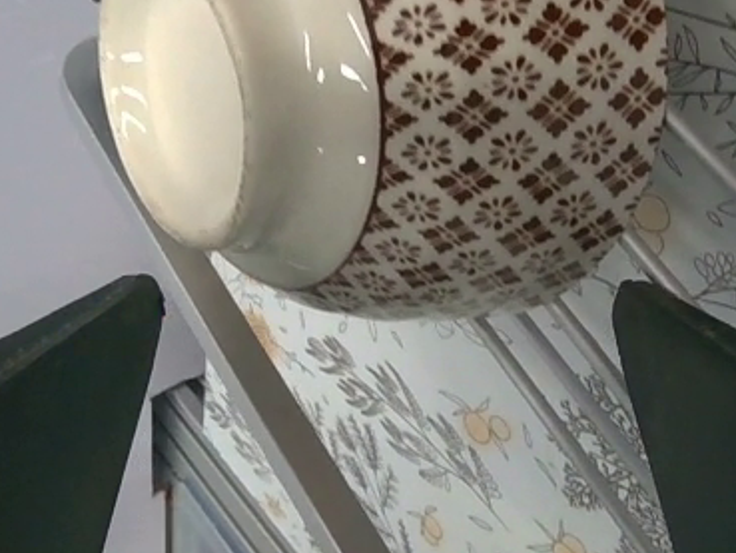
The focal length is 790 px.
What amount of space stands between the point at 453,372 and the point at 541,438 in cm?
3.7

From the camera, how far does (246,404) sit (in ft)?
0.552

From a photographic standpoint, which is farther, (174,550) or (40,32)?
(174,550)

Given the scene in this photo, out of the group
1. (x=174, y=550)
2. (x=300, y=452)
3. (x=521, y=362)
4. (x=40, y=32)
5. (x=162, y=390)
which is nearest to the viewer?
(x=300, y=452)

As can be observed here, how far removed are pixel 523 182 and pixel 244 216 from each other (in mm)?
45

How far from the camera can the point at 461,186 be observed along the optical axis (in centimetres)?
11.9

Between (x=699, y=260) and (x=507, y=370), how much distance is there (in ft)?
0.255

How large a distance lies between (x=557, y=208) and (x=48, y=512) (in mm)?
88

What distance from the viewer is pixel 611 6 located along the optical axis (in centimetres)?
11.7

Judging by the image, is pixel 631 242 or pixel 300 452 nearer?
pixel 300 452

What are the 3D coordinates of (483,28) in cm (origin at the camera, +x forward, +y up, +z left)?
(11.1, 3.6, -1.7)

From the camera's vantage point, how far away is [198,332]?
6.96 inches

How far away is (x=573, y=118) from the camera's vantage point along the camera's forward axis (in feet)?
0.392

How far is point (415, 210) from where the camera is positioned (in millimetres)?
122

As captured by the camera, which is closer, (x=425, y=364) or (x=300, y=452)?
(x=300, y=452)

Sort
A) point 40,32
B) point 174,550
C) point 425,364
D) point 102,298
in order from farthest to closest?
point 174,550
point 40,32
point 425,364
point 102,298

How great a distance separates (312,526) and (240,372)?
0.034 meters

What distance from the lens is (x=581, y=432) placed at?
22.9cm

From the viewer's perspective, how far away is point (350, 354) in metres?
0.311

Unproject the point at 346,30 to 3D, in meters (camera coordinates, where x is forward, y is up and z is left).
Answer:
(0.110, 0.035, 0.003)

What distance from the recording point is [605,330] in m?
0.210

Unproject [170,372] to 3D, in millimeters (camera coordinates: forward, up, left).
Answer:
(466, -55, 115)

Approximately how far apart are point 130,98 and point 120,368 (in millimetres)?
48
